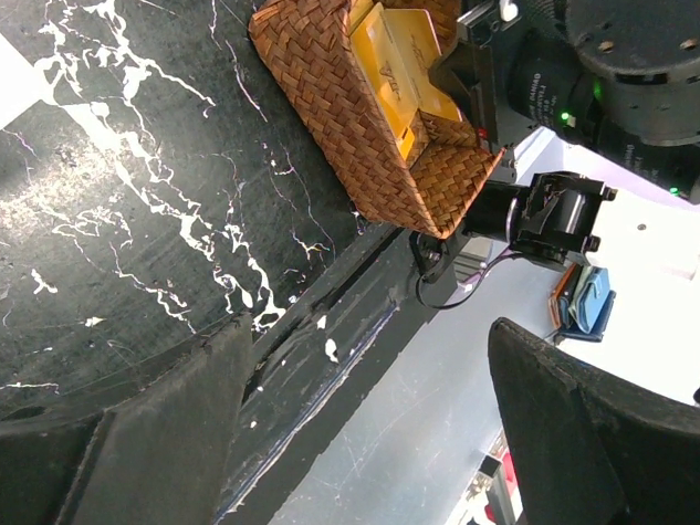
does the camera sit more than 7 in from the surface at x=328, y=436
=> Yes.
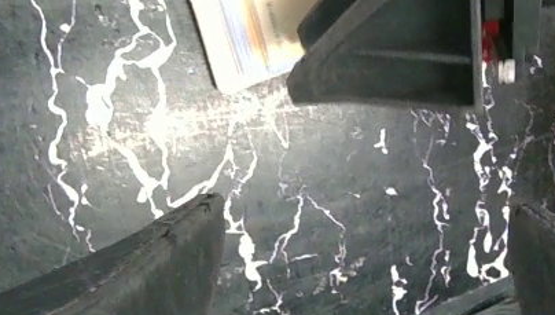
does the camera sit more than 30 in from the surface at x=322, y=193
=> No.
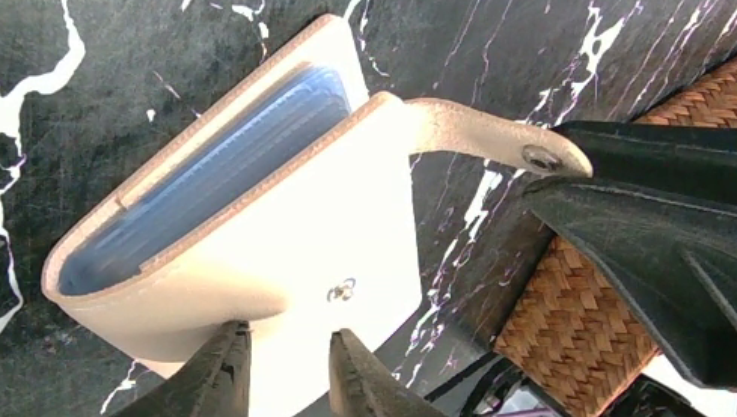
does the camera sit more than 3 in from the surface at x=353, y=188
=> Yes.
